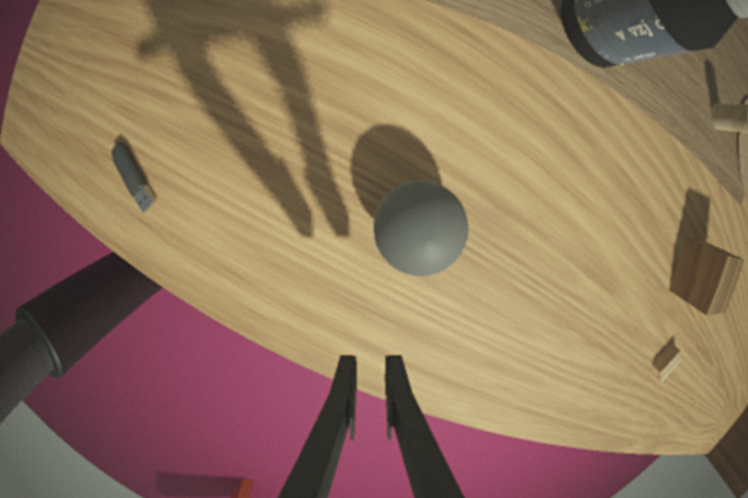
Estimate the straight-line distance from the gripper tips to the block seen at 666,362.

The gap is 307 millimeters.

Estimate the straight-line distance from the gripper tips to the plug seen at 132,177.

The gap is 165 millimeters.

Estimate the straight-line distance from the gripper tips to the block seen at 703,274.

The gap is 261 millimeters.

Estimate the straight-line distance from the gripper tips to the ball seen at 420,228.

The gap is 60 millimeters.

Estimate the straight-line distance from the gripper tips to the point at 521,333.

The gap is 117 millimeters.

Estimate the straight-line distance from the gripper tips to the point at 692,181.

The gap is 276 millimeters.

